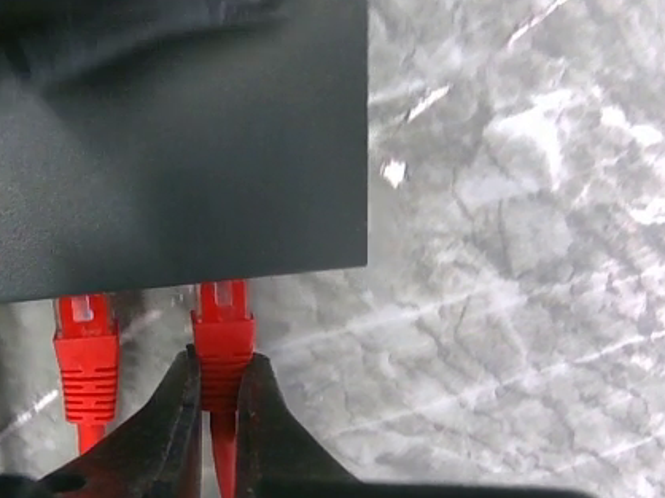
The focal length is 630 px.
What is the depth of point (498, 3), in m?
0.138
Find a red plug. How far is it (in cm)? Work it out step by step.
Location: (86, 342)
Edges: (61, 375), (118, 371)
Apparent size = sqrt((118 - 61)^2 + (375 - 371)^2) = 57 px
Real size: about 1.2 cm
Distance from the camera = focal length * real size / apparent size = 630 * 1.2 / 57 = 13.3 cm
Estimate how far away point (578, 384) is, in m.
0.174
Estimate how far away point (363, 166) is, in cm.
12.0
